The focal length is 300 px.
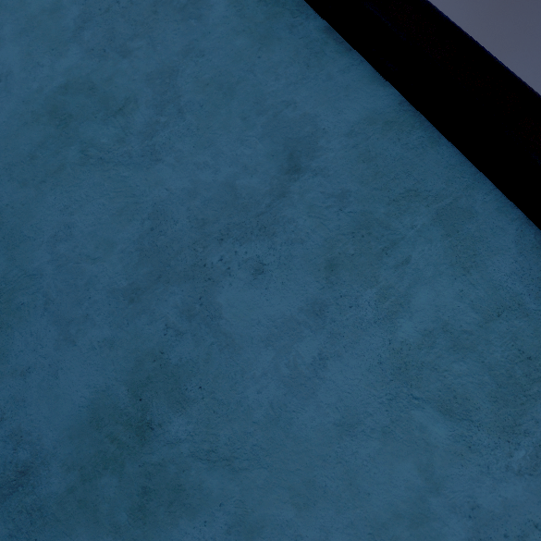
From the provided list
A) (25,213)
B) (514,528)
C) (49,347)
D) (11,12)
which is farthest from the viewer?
(11,12)

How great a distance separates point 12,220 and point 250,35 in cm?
125

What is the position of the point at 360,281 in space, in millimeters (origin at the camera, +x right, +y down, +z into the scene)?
(308, 37, 1001)

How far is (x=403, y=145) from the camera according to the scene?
1064 millimetres

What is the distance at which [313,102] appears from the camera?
3.76 ft

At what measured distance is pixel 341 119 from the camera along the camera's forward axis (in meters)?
1.12

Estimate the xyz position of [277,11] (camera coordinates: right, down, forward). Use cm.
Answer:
(3, -110, 125)

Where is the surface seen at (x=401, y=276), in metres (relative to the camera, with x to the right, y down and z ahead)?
(0.45, 0.02, 0.98)

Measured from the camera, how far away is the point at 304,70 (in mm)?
1178

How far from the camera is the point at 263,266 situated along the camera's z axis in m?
1.06

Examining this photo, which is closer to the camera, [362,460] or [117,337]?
[362,460]

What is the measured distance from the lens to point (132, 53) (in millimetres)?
1315

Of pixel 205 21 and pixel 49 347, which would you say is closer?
pixel 49 347

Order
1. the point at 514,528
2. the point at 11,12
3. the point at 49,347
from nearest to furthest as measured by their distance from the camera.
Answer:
the point at 514,528
the point at 49,347
the point at 11,12

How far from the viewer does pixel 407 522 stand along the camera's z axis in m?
0.86

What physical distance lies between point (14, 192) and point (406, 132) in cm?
159

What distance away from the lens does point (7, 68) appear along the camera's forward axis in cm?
140

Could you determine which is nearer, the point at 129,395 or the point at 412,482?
the point at 412,482

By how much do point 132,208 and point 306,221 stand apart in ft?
2.24

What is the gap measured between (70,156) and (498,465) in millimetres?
1877

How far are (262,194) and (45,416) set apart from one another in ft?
3.62

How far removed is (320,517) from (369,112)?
4.53 ft

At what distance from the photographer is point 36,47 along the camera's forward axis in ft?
4.59
